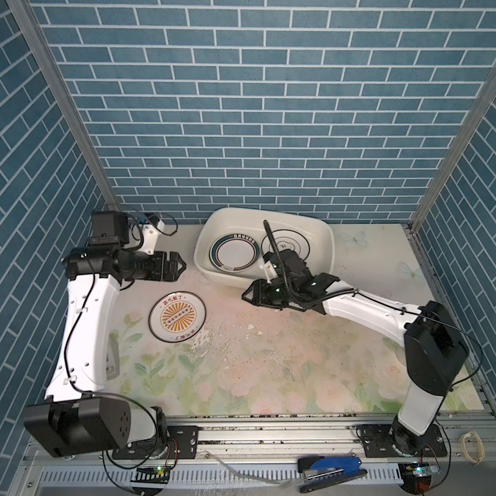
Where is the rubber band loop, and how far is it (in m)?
(467, 433), 0.745 m
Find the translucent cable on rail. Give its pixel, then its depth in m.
(228, 470), 0.715 m
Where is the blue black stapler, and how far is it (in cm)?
(320, 471), 69.2 cm
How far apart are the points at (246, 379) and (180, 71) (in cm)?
86.7
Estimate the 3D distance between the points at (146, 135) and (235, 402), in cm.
84.6
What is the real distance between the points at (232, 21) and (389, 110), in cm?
50.6
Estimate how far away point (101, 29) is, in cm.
75.5
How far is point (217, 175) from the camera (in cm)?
109.0
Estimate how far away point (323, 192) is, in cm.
114.7
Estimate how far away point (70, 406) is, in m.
0.399
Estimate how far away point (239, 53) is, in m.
0.794
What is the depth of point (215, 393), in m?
0.831
